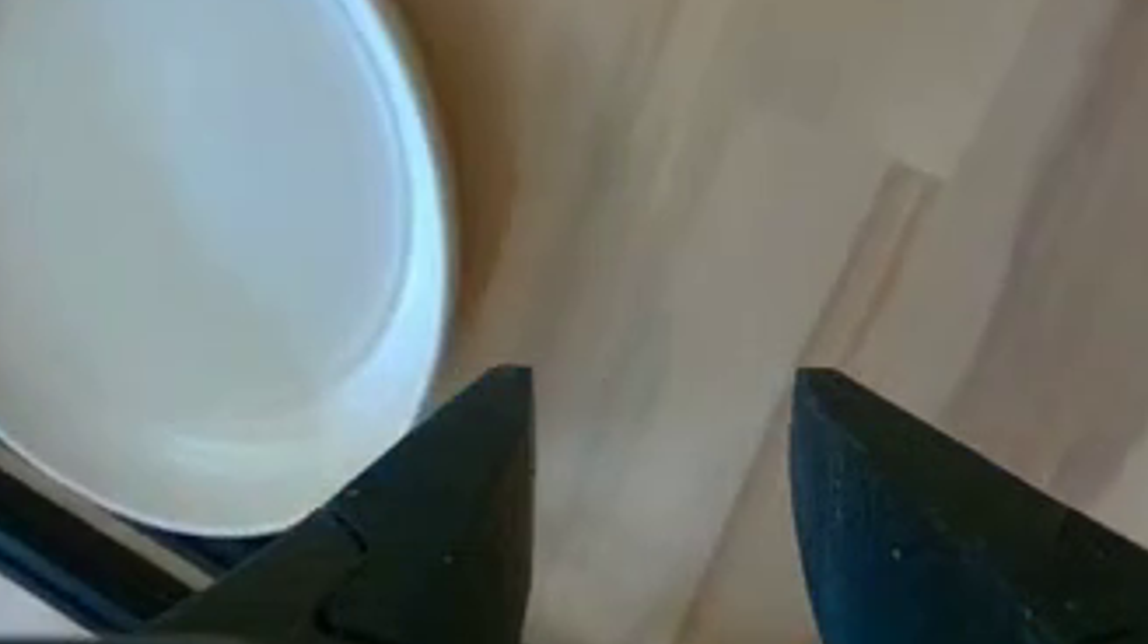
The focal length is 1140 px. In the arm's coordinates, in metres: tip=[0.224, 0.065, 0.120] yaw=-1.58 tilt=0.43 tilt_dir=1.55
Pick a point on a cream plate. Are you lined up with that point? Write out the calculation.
Cream plate: at (117, 180)
Where the gripper would land: (907, 112)
Gap right in the image ≈ -0.211 m
Gap up in the image ≈ -0.040 m
Image right, in the arm's axes = (cos(yaw), sin(yaw)) = (cos(-1.58), sin(-1.58)) = (-0.009, -1.000)
Image up, in the arm's axes = (-sin(yaw), cos(yaw)) = (1.000, -0.009)
Move = gap right × image right + gap up × image up = -0.211 × (-0.009, -1.000) + (-0.040) × (1.000, -0.009) = (-0.038, 0.211) m
Goal = tip + move = (0.224, 0.065) + (-0.038, 0.211) = (0.186, 0.276) m
Length of the move = √((-0.038)² + 0.211²) = 0.214 m
Lined up (within 0.02 m)? 0.214 ≥ 0.02, so no
